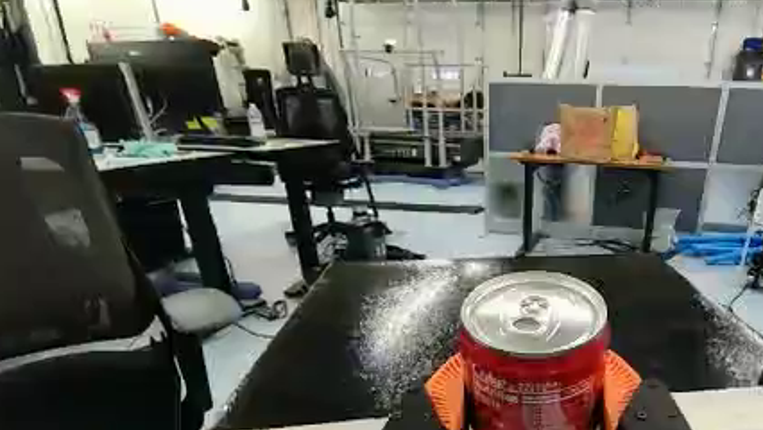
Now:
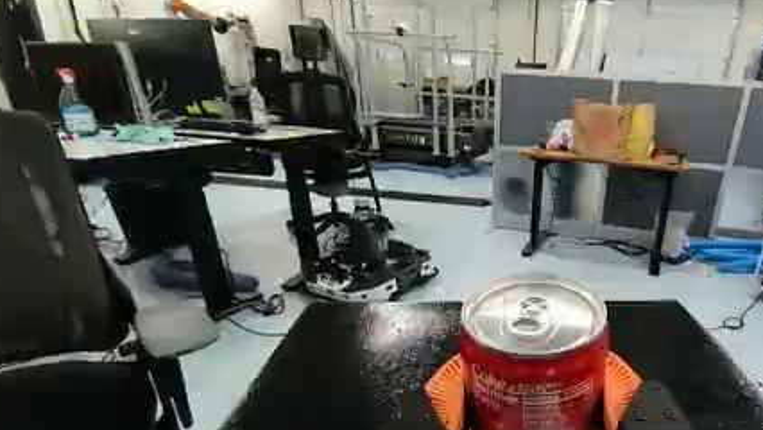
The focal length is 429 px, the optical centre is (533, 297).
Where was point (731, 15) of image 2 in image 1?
[709, 21]
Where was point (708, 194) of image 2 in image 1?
[693, 191]
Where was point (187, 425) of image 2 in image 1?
[208, 407]
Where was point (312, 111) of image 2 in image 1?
[306, 126]
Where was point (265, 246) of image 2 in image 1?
[266, 257]
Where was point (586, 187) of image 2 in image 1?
[575, 188]
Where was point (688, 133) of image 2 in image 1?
[670, 133]
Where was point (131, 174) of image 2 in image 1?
[138, 186]
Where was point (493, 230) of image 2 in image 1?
[486, 234]
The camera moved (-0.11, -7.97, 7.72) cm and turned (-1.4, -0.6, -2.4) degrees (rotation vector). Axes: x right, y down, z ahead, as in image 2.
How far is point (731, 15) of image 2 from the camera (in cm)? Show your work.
Same point in image 1: (709, 21)
Lens distortion: small
Corrected for the turn = (709, 21) rotated by (1.4, 0.6, 2.4) degrees = (729, 13)
Disparity in x = 729 - 731 = -2 px, too small to triangulate
Depth ≈ 632.3 cm
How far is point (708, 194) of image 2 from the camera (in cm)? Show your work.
Same point in image 1: (693, 191)
Lens distortion: small
Corrected for the turn = (693, 191) rotated by (1.4, 0.6, 2.4) degrees = (704, 186)
Disparity in y = 186 - 194 = -8 px, too small to triangulate
Depth ≈ 311.7 cm
